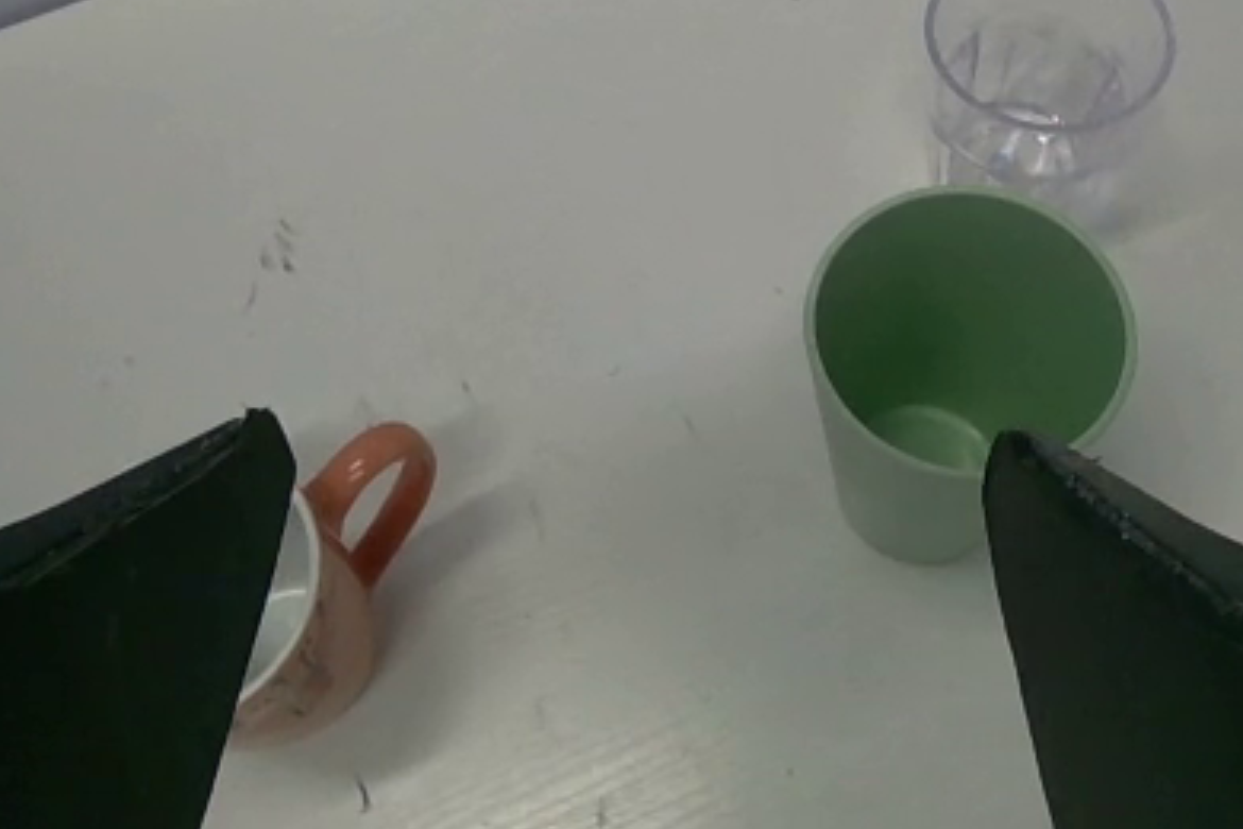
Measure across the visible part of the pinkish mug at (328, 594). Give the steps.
True size ≈ 10.1 cm
Endpoints: (283, 739), (382, 426)
Apparent size = √((382 − 283)² + (739 − 426)²) = 328 px
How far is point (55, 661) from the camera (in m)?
0.097
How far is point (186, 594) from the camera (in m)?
0.121
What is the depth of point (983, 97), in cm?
50.2
